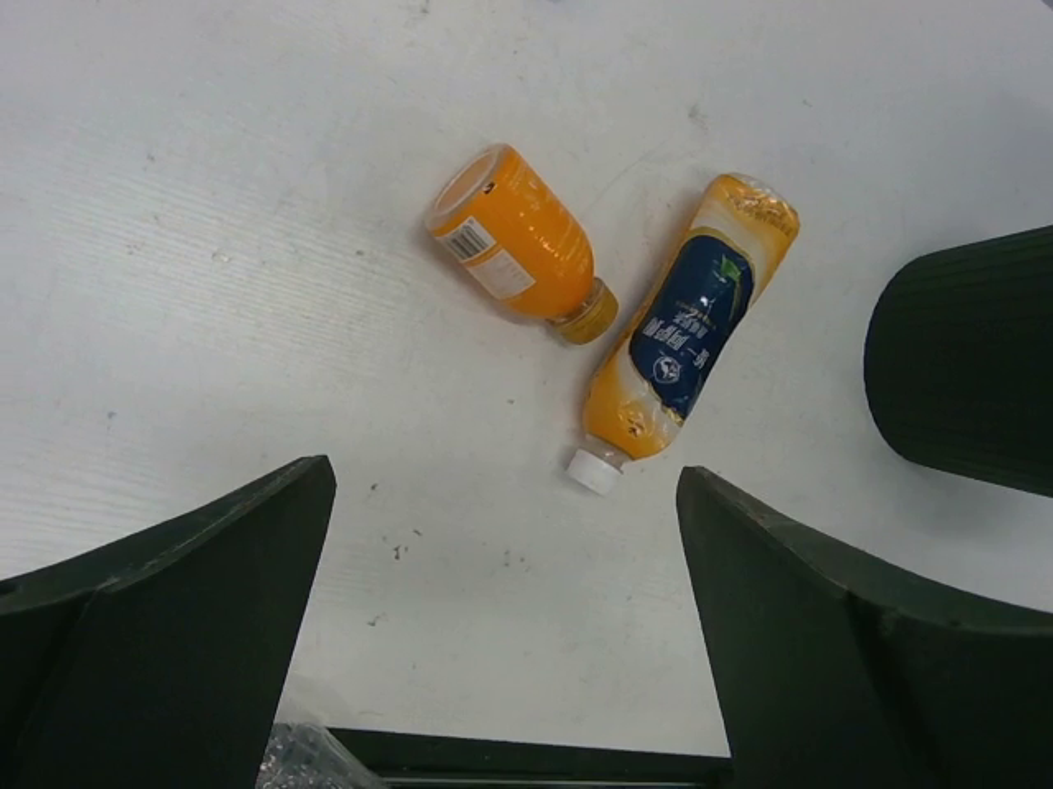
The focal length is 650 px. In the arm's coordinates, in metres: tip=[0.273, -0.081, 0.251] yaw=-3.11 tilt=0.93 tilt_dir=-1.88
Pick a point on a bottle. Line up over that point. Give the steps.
Bottle: at (744, 229)
Where the gripper would land: (350, 420)
Offset right in the picture ≈ 0.225 m
Offset up in the picture ≈ 0.117 m
Picture right, in the arm's axes = (cos(yaw), sin(yaw)) = (cos(-3.11), sin(-3.11)) = (-1.000, -0.032)
Picture up, in the arm's axes = (-sin(yaw), cos(yaw)) = (0.032, -1.000)
Move = offset right * picture right + offset up * picture up = 0.225 * (-1.000, -0.032) + 0.117 * (0.032, -1.000) = (-0.221, -0.124) m
Goal = tip + move = (0.273, -0.081) + (-0.221, -0.124) = (0.052, -0.205) m
Distance to move = sqrt((-0.221)^2 + (-0.124)^2) = 0.253 m
Lined up to begin with (within 0.02 m)? 0.253 >= 0.02, so no
